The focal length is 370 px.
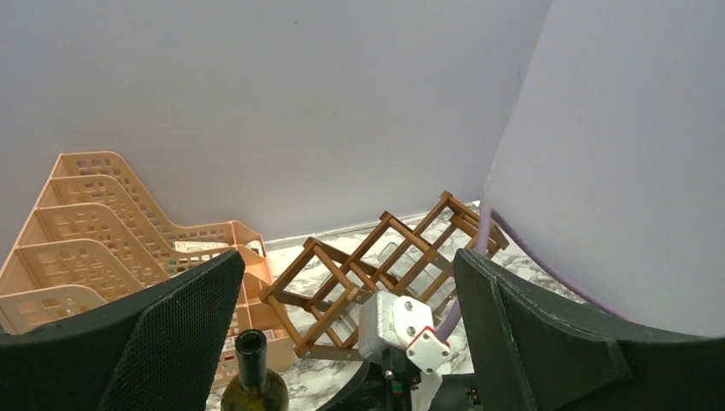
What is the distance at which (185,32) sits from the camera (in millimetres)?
588

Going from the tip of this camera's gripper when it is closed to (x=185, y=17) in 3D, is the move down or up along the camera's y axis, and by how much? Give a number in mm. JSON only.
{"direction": "up", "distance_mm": 321}

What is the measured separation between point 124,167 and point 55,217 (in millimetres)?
176

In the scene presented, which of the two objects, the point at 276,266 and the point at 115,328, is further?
the point at 276,266

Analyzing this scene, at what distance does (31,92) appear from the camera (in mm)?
549

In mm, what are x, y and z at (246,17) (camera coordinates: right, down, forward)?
(-199, -321, 614)

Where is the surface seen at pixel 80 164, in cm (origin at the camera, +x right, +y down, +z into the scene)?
(-48.2, -7.6, 61.9)

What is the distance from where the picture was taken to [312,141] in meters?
0.804

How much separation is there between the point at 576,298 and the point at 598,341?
97.1 cm

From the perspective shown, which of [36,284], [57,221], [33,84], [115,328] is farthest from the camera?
[33,84]

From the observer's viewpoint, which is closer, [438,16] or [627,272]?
[438,16]

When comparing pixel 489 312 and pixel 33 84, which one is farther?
pixel 33 84

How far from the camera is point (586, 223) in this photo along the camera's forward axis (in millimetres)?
885

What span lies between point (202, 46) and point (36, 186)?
36.8cm

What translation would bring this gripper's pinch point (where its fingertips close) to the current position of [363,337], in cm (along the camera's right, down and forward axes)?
(0.6, 6.3, 8.8)

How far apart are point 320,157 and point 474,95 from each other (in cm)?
42.7

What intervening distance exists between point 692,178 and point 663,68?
0.215m

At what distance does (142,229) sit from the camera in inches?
25.41

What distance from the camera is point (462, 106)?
93.5cm

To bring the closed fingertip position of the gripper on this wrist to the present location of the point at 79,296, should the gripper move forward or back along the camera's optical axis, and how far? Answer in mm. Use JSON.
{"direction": "forward", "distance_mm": 262}

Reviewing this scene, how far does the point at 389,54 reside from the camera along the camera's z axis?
0.766 meters

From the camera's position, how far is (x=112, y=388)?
0.071m

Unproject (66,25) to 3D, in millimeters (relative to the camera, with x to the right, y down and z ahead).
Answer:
(-428, -263, 524)

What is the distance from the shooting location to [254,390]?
0.380m

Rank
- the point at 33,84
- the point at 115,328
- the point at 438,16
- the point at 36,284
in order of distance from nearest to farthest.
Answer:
the point at 115,328
the point at 36,284
the point at 33,84
the point at 438,16

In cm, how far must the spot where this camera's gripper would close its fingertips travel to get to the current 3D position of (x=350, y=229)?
83.9

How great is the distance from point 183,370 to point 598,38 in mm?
980
